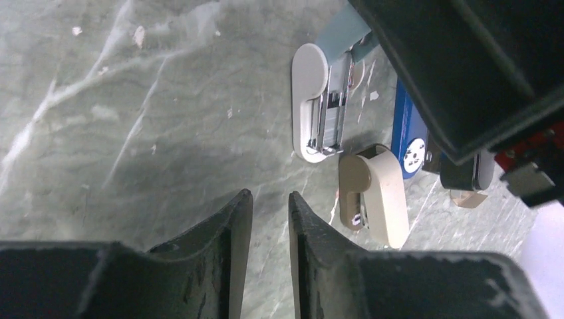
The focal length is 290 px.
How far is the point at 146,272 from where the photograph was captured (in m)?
0.041

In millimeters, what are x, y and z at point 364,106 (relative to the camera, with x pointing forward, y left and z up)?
(192, -55, 37)

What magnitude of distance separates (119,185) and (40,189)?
2.6 cm

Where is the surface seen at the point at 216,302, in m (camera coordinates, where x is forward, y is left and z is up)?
(0.072, 0.016, -0.035)

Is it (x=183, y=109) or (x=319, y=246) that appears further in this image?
(x=183, y=109)

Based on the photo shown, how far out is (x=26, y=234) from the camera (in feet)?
0.352

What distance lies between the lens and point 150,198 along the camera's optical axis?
0.130 meters

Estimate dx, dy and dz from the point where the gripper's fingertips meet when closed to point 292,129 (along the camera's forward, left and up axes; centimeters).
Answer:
(1.4, -1.2, 3.6)

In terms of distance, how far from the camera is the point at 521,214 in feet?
1.634

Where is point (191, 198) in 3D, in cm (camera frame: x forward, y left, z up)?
(14.1, 4.4, -1.8)

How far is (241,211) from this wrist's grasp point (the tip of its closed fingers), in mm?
39

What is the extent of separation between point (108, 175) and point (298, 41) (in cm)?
11.1

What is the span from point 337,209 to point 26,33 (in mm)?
185

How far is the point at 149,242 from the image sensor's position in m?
0.135

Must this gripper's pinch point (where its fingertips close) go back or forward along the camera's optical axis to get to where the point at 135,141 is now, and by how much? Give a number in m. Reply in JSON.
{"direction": "back", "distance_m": 0.030}

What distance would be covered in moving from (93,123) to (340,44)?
0.108 meters

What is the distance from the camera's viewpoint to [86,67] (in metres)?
0.103

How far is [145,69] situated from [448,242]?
14.51 inches

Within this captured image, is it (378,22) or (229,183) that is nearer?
(378,22)

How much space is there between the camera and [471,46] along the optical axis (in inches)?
2.92

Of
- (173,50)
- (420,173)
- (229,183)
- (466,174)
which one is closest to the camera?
(173,50)

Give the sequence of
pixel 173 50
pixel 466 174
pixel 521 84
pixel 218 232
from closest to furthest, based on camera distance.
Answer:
pixel 521 84, pixel 218 232, pixel 173 50, pixel 466 174

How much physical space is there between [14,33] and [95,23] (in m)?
0.023

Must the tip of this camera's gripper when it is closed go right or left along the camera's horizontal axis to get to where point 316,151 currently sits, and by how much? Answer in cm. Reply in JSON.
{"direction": "right", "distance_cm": 2.6}

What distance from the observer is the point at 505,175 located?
71 mm

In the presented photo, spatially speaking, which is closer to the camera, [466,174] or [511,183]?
[511,183]

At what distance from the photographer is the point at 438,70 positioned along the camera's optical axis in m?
0.084
